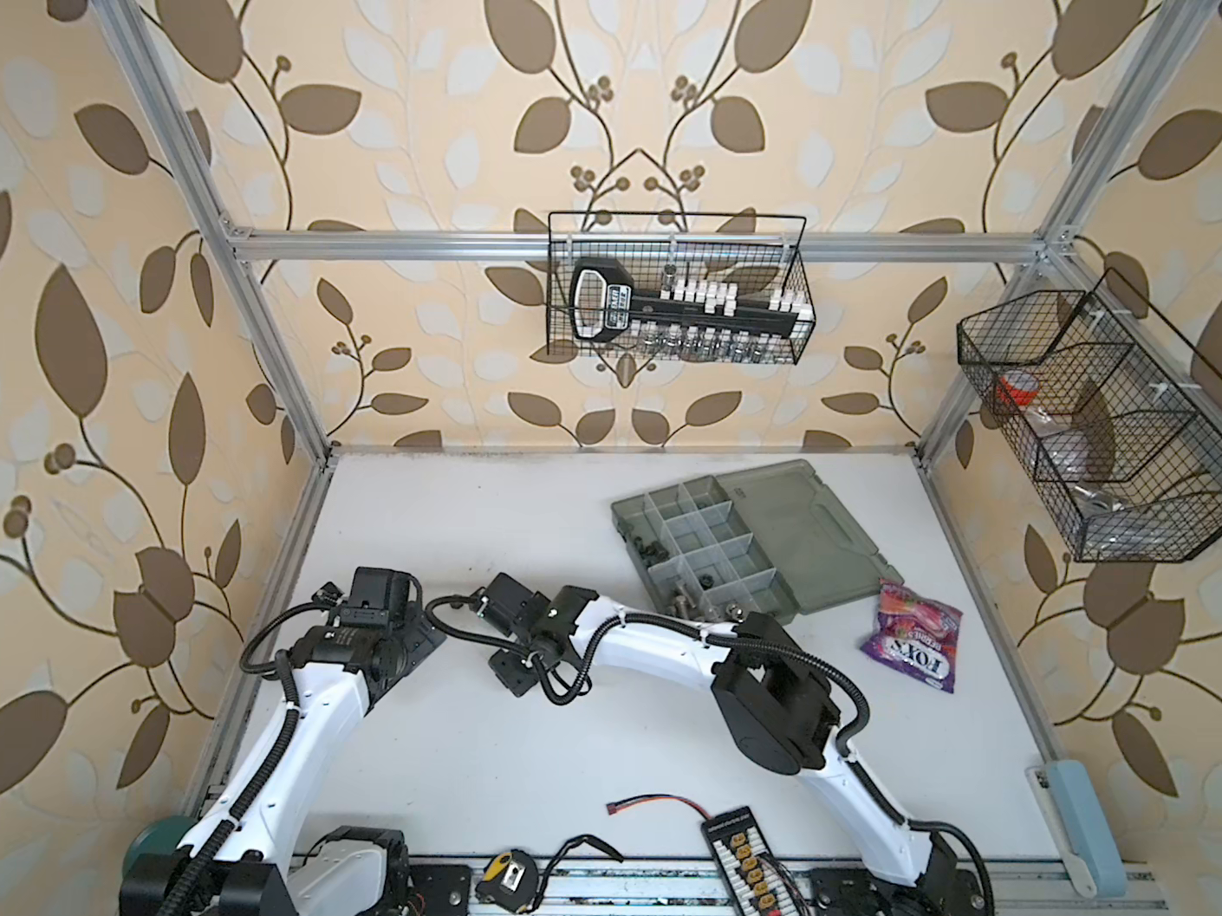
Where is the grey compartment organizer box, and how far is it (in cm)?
(779, 533), 109.0 cm
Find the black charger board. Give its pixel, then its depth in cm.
(735, 837), 77.9 cm
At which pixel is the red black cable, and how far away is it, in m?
(620, 803), 0.827 m
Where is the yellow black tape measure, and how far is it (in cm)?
(509, 870), 75.0 cm
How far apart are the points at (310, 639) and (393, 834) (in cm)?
24.8
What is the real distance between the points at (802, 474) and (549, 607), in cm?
67.1
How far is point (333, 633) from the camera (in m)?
0.595
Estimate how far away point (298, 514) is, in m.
1.201
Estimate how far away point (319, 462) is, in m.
1.268
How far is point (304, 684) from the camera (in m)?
0.547
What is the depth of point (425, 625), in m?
0.805
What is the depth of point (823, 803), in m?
0.623
